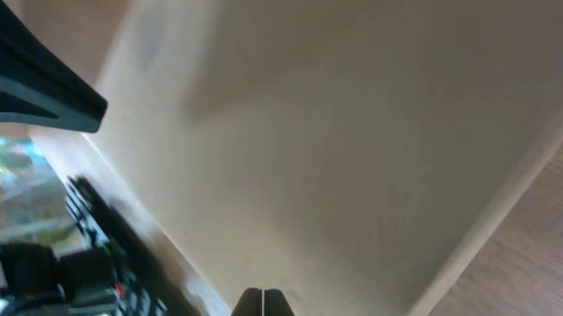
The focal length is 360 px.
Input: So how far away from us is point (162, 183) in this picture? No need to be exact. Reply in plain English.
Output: In camera coordinates, point (162, 183) has a depth of 0.42 m.
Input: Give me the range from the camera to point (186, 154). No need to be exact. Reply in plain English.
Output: The camera's distance to point (186, 154) comes out to 0.38 m.
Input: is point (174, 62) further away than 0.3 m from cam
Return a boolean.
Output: True
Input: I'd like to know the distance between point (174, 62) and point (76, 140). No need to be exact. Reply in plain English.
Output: The distance from point (174, 62) to point (76, 140) is 0.33 m.
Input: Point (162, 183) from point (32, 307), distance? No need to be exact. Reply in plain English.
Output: Taking depth into account, point (162, 183) and point (32, 307) are 0.19 m apart.
